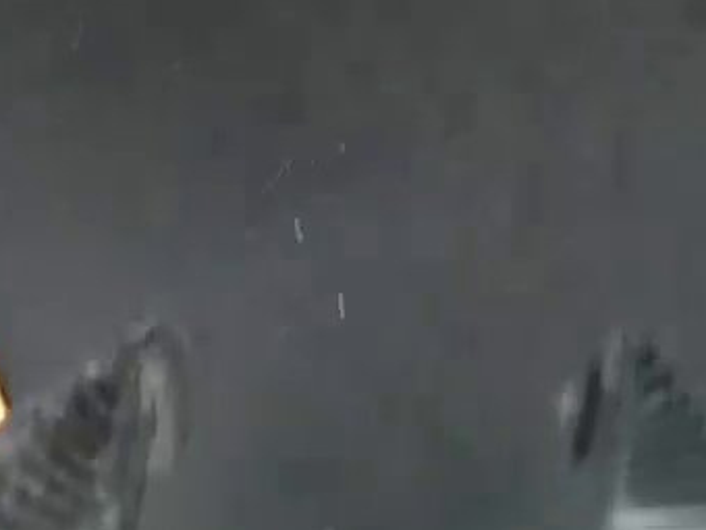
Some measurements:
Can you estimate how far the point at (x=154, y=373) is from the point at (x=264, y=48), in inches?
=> I get 4.9 in.
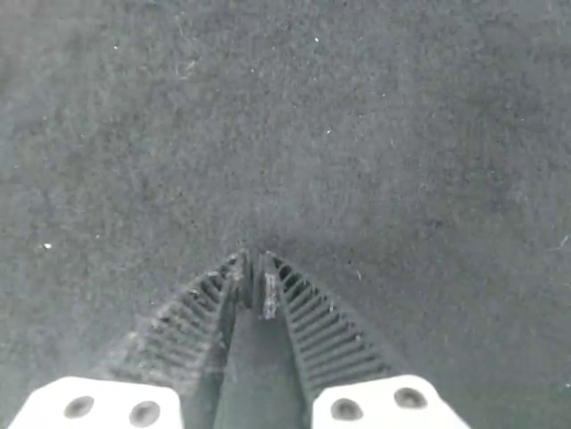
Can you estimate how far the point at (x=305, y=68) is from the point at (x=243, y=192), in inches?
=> I get 2.0 in.
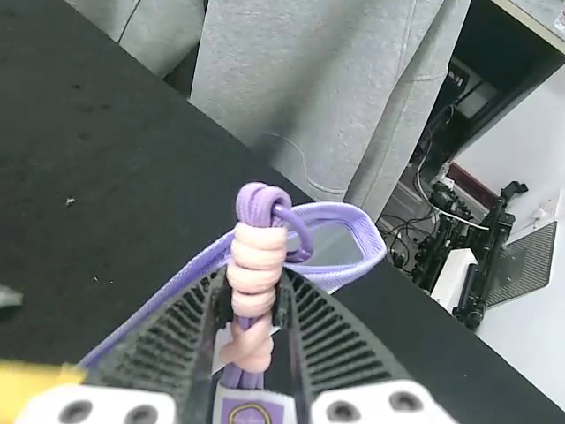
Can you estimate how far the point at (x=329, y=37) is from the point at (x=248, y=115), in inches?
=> I get 6.4 in.
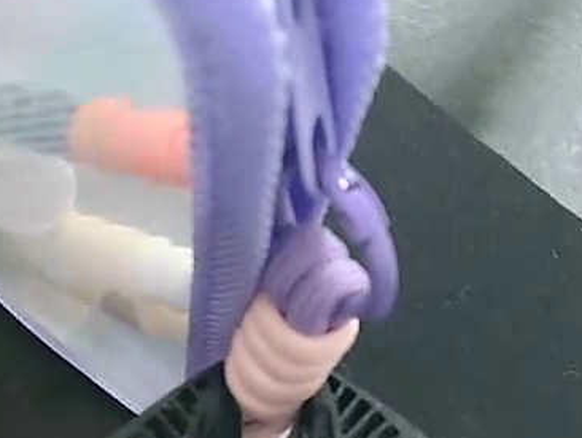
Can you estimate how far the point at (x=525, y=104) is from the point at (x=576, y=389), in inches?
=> I get 11.7 in.
